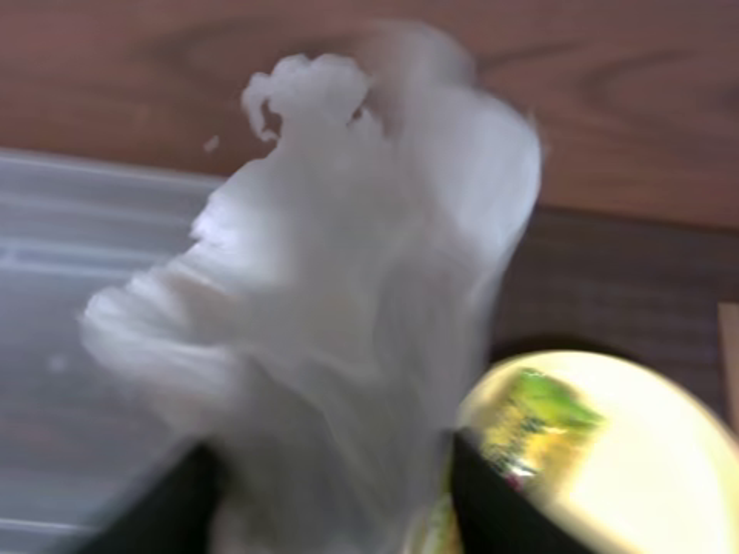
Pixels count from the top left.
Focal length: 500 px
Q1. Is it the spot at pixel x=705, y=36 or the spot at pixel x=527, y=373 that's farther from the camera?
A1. the spot at pixel x=705, y=36

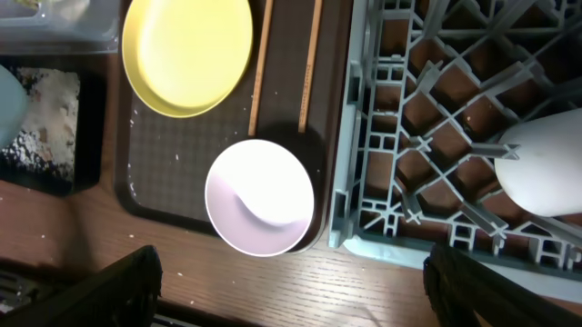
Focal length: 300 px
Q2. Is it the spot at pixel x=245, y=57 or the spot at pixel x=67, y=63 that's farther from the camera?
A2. the spot at pixel x=67, y=63

